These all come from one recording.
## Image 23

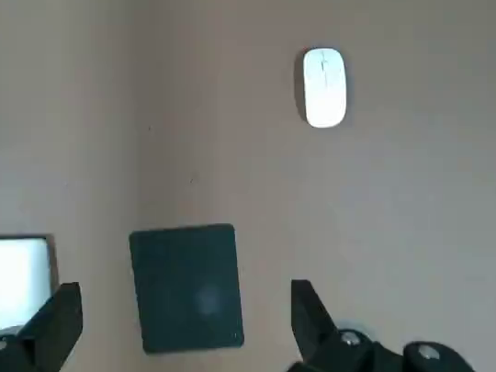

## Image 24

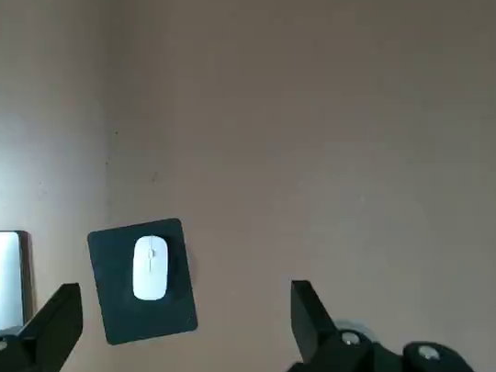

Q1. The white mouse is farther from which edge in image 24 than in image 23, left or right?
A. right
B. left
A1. A. right

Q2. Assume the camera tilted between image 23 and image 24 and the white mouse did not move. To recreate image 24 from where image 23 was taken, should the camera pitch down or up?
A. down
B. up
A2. B. up

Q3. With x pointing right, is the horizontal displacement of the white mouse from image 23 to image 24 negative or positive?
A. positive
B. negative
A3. B. negative

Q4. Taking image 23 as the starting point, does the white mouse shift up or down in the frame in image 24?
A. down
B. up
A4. A. down

